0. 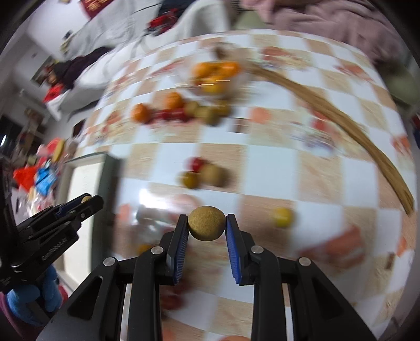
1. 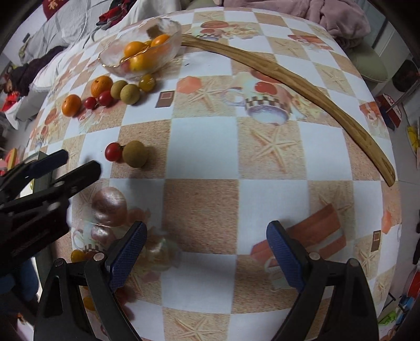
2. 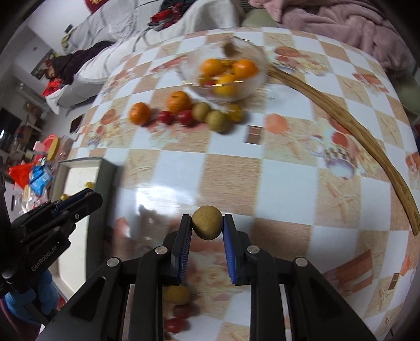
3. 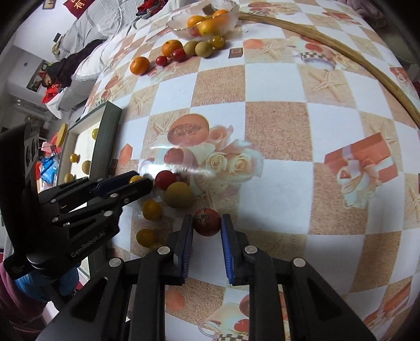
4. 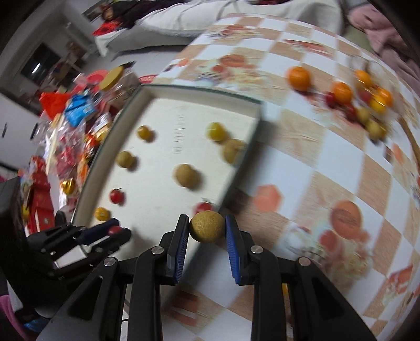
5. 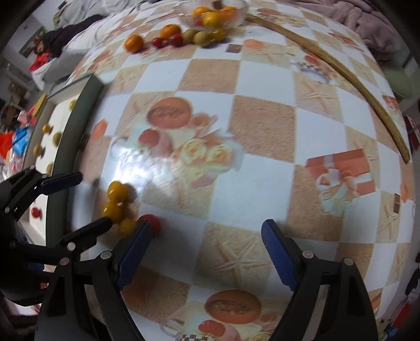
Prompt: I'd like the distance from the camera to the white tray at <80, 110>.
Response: 16.5 centimetres

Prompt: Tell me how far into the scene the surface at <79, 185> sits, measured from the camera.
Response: 16.4 centimetres

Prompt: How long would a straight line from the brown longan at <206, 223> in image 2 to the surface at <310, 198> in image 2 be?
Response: 11.3 centimetres

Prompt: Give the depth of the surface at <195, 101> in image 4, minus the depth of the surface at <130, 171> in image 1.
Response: 6.7 centimetres

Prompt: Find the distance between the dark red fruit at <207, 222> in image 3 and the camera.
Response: 11.1 centimetres

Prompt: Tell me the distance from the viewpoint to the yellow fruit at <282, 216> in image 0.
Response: 15.1 centimetres

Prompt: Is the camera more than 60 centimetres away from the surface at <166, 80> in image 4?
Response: No

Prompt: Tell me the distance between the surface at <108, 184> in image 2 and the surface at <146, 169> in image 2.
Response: 7.2 centimetres

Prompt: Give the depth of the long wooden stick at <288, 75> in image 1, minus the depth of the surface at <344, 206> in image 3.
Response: 4.3 centimetres

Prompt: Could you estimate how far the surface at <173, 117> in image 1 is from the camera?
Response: 15.7 centimetres

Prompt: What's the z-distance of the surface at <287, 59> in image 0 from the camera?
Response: 21.8 centimetres

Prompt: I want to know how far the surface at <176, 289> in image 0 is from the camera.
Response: 17.0 centimetres

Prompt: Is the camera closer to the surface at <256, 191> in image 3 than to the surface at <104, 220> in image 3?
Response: No

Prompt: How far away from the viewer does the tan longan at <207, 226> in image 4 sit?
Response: 10.8 centimetres

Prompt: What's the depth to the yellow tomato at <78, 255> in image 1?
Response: 12.1 centimetres

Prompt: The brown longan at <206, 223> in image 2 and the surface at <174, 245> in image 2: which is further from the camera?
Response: The brown longan at <206, 223> in image 2

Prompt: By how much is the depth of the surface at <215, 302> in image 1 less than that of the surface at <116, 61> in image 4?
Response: 156.0 centimetres

